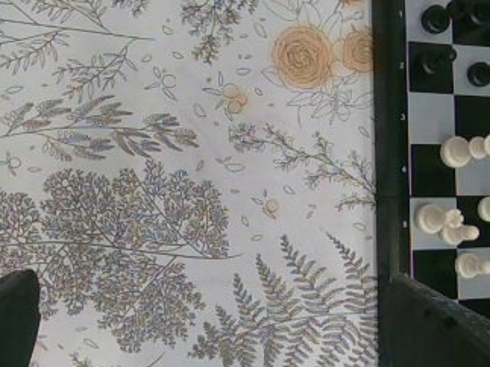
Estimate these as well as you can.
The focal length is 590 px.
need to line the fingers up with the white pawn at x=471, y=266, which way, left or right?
right
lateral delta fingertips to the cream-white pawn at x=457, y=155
right by 5.8 inches
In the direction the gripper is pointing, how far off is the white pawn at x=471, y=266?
5.1 inches
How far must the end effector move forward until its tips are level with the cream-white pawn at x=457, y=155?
7.0 inches
